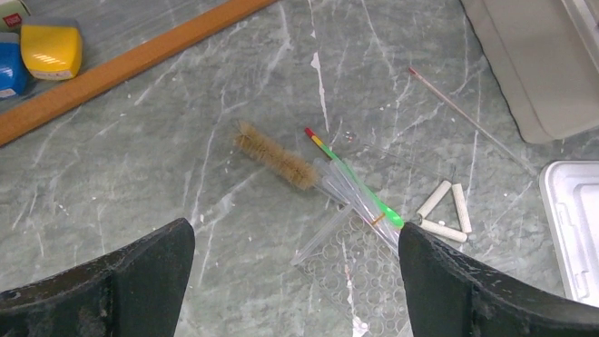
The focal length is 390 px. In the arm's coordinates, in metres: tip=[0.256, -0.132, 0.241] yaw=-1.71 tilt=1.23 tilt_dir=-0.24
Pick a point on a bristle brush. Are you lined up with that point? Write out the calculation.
Bristle brush: pixel (254, 143)
Where the gripper would land, going straight down: (236, 279)
Error right in the picture ≈ 0.007 m
Error up in the picture ≈ 0.126 m
Picture right, in the arm's axes = (cos(yaw), sin(yaw)) = (cos(-1.71), sin(-1.71)) = (-0.139, -0.990)
Picture up, in the arm's axes = (-sin(yaw), cos(yaw)) = (0.990, -0.139)
Move = error right × picture right + error up × picture up = 0.007 × (-0.139, -0.990) + 0.126 × (0.990, -0.139) = (0.124, -0.024) m
New position = tip + move = (0.256, -0.132) + (0.124, -0.024) = (0.380, -0.156) m
Distance to move = √(0.124² + (-0.024)²) = 0.126 m
Lined up (within 0.02 m)? 0.126 ≥ 0.02, so no
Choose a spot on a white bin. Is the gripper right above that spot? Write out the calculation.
White bin: pixel (575, 79)
Where the gripper would land, going straight down: (236, 279)
Error right in the picture ≈ 0.310 m
Error up in the picture ≈ 0.193 m
Picture right, in the arm's axes = (cos(yaw), sin(yaw)) = (cos(-1.71), sin(-1.71)) = (-0.139, -0.990)
Picture up, in the arm's axes = (-sin(yaw), cos(yaw)) = (0.990, -0.139)
Move = error right × picture right + error up × picture up = 0.310 × (-0.139, -0.990) + 0.193 × (0.990, -0.139) = (0.148, -0.334) m
New position = tip + move = (0.256, -0.132) + (0.148, -0.334) = (0.404, -0.466) m
Distance to move = √(0.148² + (-0.334)²) = 0.365 m
Lined up (within 0.02 m)? 0.365 ≥ 0.02, so no
